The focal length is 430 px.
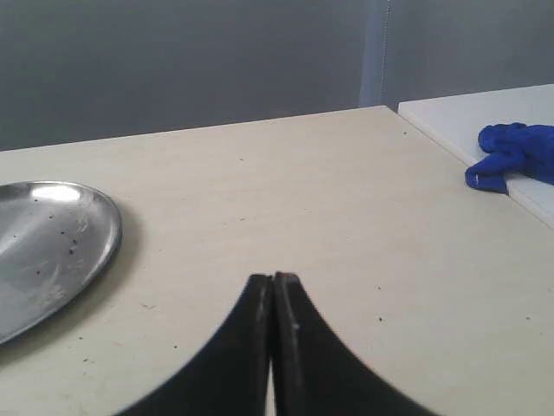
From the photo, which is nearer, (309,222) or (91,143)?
(309,222)

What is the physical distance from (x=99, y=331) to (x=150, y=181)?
236 millimetres

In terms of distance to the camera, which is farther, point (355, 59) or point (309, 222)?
point (355, 59)

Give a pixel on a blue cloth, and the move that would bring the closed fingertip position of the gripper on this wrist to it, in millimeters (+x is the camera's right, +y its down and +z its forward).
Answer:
(511,153), offset (272, -76, 377)

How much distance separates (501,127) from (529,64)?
0.644 meters

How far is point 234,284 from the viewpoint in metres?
0.380

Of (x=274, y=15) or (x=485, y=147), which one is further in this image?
(x=274, y=15)

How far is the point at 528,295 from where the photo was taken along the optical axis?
1.165ft

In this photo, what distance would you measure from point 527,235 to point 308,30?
25.68 inches

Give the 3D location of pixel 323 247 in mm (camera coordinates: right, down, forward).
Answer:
(46, 55, 418)

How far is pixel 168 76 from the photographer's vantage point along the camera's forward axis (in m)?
0.903

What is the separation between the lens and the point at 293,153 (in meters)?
0.591

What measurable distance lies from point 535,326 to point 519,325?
0.011 m

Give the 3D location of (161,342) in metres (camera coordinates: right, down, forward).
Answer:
(-0.088, 0.116, 0.331)

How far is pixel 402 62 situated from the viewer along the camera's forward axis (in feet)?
3.176

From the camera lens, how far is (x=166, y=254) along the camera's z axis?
0.420m

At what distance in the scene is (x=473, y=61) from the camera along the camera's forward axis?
1002 millimetres

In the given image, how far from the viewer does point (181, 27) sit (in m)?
0.861
